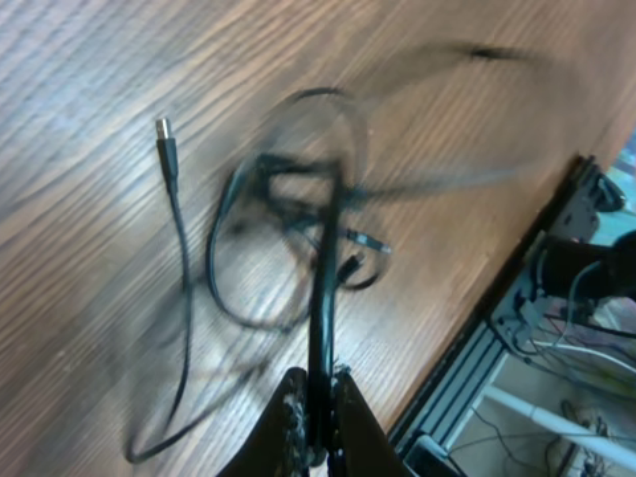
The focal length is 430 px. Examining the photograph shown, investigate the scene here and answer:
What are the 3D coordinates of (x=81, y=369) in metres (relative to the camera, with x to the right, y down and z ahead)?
(-0.159, 0.088, 0.290)

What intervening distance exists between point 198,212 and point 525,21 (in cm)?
39.8

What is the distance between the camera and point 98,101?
276 millimetres

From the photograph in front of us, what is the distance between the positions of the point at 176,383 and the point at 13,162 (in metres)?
0.183

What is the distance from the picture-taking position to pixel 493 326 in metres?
0.447

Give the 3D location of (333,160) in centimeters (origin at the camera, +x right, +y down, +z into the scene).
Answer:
(1.3, -6.5, 36.2)

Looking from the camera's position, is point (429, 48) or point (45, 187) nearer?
point (45, 187)

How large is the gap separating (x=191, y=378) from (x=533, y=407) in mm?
1621

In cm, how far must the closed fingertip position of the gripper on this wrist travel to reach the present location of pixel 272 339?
26.8

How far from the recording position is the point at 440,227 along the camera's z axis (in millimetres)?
429

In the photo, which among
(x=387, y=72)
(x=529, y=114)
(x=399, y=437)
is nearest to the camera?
(x=387, y=72)

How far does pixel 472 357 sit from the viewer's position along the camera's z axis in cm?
44.5

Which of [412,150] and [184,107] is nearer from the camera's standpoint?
[184,107]

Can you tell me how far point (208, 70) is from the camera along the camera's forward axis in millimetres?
306

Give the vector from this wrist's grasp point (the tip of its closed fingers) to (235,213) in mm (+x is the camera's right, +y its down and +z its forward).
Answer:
(-63, -52, 232)

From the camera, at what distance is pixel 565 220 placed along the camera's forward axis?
0.484 m

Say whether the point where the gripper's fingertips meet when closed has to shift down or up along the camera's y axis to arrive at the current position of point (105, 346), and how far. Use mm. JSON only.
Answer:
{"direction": "down", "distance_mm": 40}

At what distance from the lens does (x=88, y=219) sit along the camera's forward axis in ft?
0.923

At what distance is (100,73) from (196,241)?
0.126 meters

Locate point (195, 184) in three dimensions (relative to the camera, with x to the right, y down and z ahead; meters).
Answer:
(-0.088, -0.039, 0.311)

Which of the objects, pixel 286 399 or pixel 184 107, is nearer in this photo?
pixel 286 399

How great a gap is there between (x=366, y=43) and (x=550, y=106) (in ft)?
0.849

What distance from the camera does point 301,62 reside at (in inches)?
13.31

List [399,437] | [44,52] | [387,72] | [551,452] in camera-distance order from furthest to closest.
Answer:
[551,452]
[399,437]
[387,72]
[44,52]

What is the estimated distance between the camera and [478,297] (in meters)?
0.468

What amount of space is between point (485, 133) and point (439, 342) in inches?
8.78

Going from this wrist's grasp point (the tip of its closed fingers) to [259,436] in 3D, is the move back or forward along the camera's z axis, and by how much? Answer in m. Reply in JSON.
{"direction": "back", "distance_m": 0.031}
